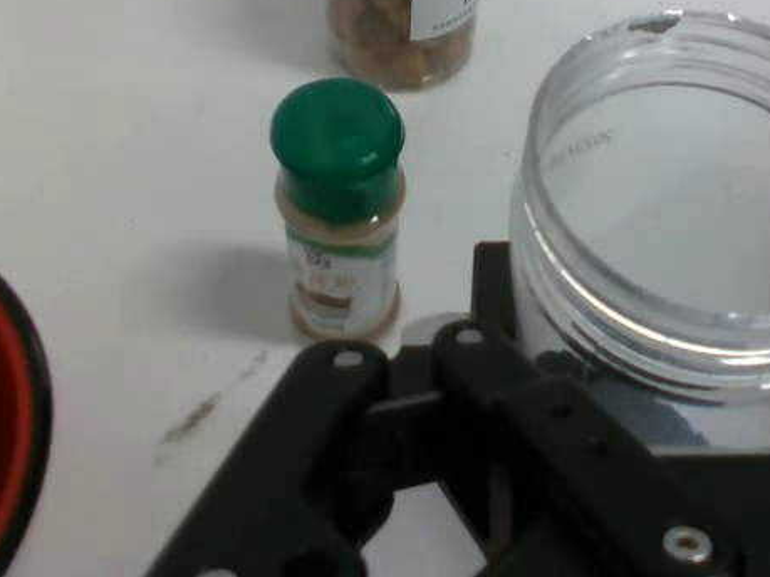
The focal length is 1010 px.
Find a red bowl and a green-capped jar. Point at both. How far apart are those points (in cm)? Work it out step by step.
Red bowl: at (5, 373), depth ≈ 27.0 cm
Green-capped jar: at (338, 129), depth ≈ 27.3 cm
Difference across the image ≈ 10.8 cm
Depth difference = 27.3 - 27.0 = 0.3 cm
Distance = sqrt(difference across the image^2 + depth difference^2) = sqrt(10.8^2 + 0.3^2) = 10.8 cm
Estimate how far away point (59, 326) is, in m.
0.343
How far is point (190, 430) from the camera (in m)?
0.324
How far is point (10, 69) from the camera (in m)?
0.411
